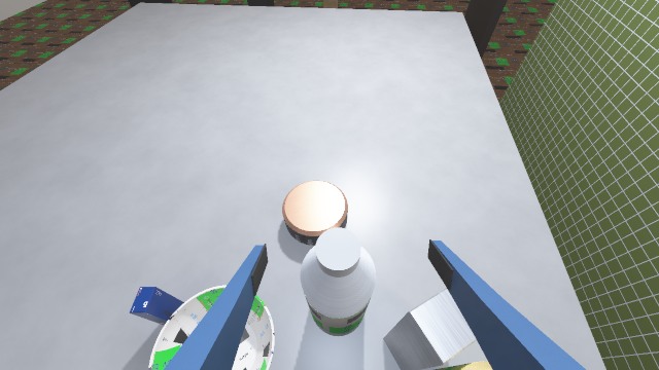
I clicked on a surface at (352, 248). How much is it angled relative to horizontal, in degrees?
0°
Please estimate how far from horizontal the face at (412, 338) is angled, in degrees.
90°
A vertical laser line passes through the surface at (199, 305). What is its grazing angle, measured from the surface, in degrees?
26°
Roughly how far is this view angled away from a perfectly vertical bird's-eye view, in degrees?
38°
